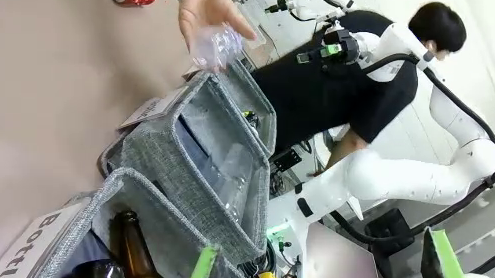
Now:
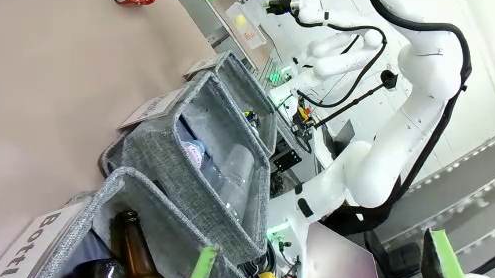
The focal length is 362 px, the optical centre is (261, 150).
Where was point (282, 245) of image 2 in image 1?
[282, 245]
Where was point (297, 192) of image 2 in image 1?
[297, 192]
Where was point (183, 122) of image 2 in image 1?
[182, 122]
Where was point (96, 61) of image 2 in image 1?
[95, 61]
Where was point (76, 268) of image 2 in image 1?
[75, 268]
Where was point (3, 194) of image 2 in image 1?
[2, 195]
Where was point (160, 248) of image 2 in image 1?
[159, 249]
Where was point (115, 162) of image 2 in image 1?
[114, 163]
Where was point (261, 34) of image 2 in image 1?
[261, 34]
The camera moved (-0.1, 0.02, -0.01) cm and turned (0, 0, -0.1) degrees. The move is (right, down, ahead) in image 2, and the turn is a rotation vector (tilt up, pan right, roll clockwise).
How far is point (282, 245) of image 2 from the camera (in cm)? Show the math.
Same point in image 1: (282, 245)
Lens distortion: small
With the camera's turn undone = (282, 245) rotated by (0, 0, 0.1) degrees = (282, 245)
Shift in x = 282 − 282 = 0 px, too small to triangulate
Estimated depth ≈ 101.6 cm
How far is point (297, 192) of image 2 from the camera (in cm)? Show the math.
Same point in image 1: (297, 192)
Lens distortion: small
With the camera's turn undone = (297, 192) rotated by (0, 0, 0.1) degrees = (297, 192)
Shift in x = 297 − 297 = 0 px, too small to triangulate
Estimated depth ≈ 101.0 cm
